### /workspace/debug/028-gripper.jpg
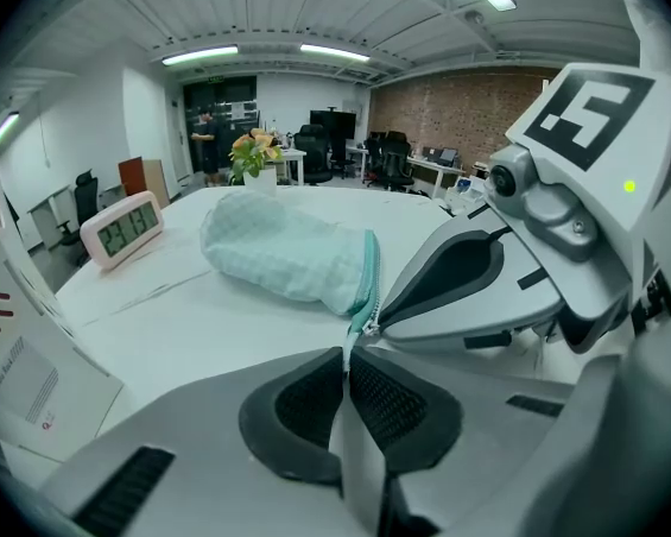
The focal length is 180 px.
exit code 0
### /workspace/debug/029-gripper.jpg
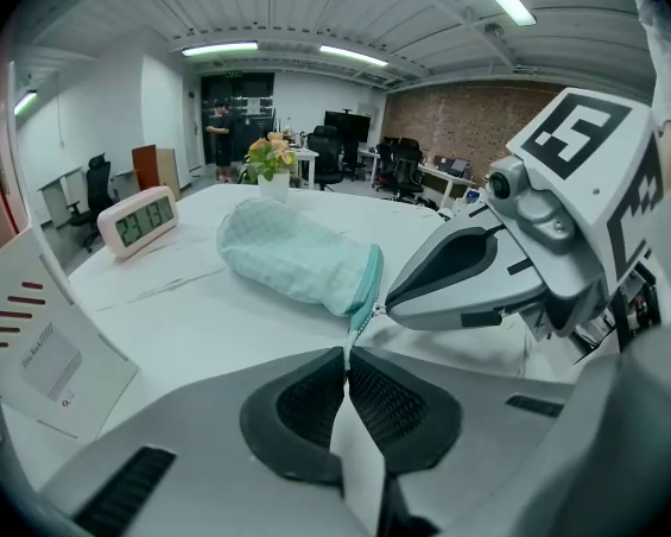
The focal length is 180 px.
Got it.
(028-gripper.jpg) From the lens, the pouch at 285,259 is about 0.5 ft away.
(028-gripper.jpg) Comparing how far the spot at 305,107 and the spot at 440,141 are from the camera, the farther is the spot at 305,107.
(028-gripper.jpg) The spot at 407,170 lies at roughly 8.4 ft from the camera.
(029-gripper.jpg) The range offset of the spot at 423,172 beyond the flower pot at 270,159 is 7.6 ft.
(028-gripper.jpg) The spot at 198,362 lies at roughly 0.3 ft from the camera.
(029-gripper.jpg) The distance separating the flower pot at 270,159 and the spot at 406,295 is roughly 1.1 ft.
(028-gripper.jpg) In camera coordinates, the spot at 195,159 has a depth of 10.5 ft.
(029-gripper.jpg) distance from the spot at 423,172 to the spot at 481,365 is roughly 10.9 ft
